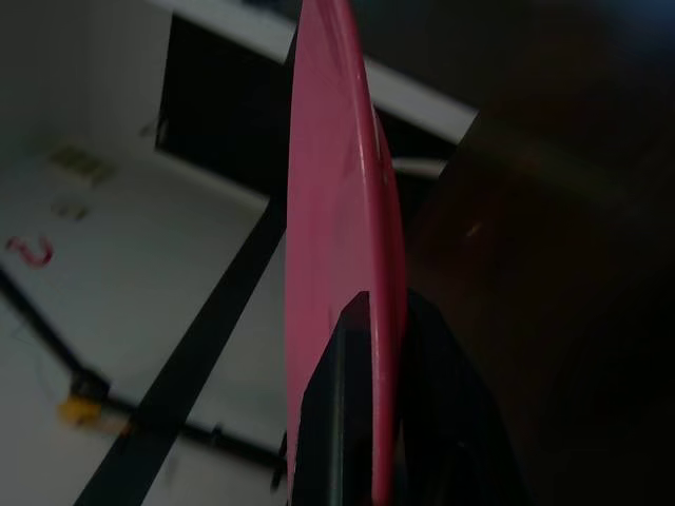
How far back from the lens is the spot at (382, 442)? 2.5 inches
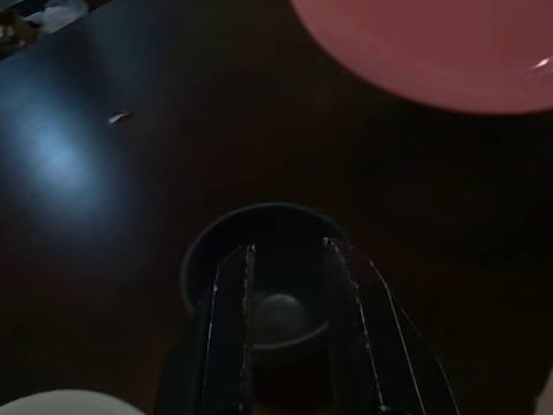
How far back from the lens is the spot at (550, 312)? 11.4 inches
